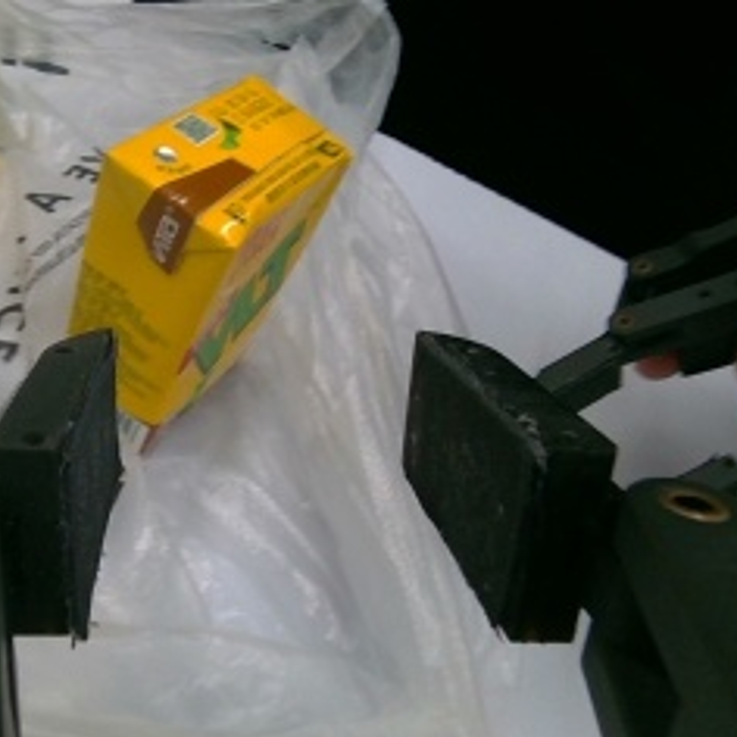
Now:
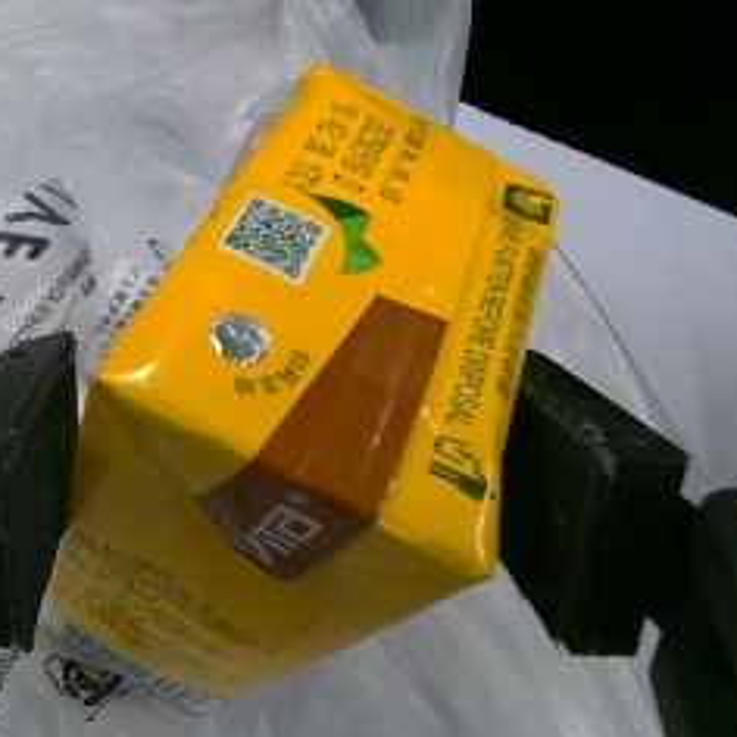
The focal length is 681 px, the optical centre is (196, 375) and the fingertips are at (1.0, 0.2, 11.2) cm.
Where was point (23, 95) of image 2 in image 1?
[109, 88]
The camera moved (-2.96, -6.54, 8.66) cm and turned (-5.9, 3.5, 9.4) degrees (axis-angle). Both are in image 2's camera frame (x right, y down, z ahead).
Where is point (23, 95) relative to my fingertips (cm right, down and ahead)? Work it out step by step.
Same point in image 1: (109, 88)
Lens distortion: small
Corrected for the turn = (109, 88) rotated by (5.9, -3.5, -9.4) degrees = (6, 21)
Parallax in y = 21 - 95 = -74 px
Pixels from centre = 21 - 375 = -354 px
Depth = (focal length · move down - pixels from centre · move ahead) / parallax = (681 · (-6.54) - (-354) · 8.66) / (-74) = (-4453.74 - (-3065.64)) / (-74) = -1388.1 / (-74) = 18.8 cm
Right of the camera = (x - centre x) · depth / focal length = (23 - 196) · 18.8 / 681 = -4.8 cm
Down from the camera = (y - centre y) · depth / focal length = (95 - 375) · 18.8 / 681 = -7.7 cm
From the fingertips = (right, down, depth) - fingertips = (-4.8, -7.7, 18.8) - (1.0, 0.2, 11.2) = (-5.8, -7.9, 7.6) cm
Would the fingertips close on that exact spot? no
